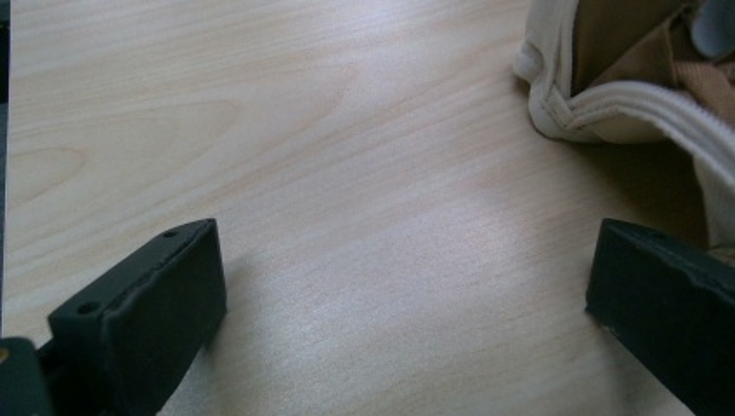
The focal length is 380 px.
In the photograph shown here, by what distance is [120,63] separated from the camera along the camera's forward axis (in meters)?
0.140

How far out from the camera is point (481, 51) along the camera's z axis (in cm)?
14.4

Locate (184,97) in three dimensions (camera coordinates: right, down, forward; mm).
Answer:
(-65, -39, 133)

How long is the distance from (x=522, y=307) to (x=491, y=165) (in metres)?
0.045

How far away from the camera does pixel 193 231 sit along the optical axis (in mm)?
77

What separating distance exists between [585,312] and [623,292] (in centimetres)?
2.6

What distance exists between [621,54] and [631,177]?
0.046 meters

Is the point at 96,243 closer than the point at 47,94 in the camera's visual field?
Yes

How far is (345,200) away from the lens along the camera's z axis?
0.115 m

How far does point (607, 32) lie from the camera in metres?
0.090

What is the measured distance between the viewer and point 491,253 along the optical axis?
10.7cm

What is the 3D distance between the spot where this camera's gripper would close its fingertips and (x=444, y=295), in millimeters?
23

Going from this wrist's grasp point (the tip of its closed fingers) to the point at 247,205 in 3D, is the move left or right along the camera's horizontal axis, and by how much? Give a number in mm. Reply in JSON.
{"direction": "left", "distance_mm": 46}

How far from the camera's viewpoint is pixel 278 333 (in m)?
0.097

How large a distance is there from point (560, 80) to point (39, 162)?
0.164m

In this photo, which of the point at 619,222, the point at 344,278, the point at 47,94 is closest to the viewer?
the point at 619,222

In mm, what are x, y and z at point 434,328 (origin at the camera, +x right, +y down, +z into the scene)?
(17, 31, 98)

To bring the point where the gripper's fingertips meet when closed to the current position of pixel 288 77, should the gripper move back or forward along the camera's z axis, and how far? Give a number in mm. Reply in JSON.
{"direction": "forward", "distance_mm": 23}

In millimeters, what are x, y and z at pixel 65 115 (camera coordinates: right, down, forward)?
(-105, -32, 129)

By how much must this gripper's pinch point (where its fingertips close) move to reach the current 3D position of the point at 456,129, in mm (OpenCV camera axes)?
(21, -34, 14)

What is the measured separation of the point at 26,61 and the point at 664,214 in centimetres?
22.2

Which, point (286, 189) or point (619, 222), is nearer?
point (619, 222)

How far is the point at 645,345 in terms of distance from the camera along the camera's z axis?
0.235ft

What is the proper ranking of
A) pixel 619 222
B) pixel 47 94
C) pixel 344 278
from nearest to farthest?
pixel 619 222 → pixel 344 278 → pixel 47 94

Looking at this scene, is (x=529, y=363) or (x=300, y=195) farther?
(x=300, y=195)

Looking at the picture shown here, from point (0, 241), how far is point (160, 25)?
0.314 feet

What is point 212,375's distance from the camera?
0.091 m
